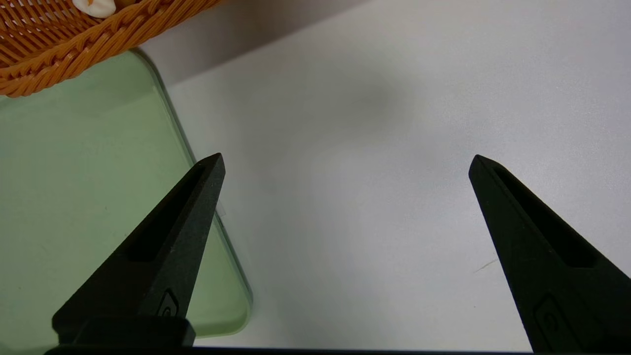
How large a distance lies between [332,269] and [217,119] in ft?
0.508

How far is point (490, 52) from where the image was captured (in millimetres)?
200

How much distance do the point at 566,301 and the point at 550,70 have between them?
182 millimetres

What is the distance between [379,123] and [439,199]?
0.071 metres

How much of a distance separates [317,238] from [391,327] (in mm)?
101

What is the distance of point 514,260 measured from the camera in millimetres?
89

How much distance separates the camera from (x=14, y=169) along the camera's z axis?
31.5 cm

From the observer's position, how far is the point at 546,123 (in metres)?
0.204

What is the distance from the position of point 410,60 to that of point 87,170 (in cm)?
29.6

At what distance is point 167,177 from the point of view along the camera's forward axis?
0.910ft

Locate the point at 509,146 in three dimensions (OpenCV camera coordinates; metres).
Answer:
(0.128, -0.022, 0.213)

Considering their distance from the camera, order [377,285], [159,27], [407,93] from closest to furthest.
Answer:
[159,27] < [407,93] < [377,285]

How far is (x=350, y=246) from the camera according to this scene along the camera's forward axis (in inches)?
10.22

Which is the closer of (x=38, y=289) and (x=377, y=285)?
(x=377, y=285)

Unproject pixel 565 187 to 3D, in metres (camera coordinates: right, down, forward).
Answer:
(0.166, 0.005, 0.212)

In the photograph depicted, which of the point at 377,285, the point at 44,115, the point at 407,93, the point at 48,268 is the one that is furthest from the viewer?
the point at 48,268

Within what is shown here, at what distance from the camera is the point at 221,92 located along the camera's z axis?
9.68 inches

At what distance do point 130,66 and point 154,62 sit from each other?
0.066ft

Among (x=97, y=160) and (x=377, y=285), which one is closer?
(x=377, y=285)

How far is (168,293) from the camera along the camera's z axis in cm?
7.4

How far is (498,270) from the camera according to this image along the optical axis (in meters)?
0.239

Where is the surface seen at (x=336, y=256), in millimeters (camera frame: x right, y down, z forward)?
(15, 63, 265)

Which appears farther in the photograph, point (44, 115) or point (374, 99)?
point (44, 115)
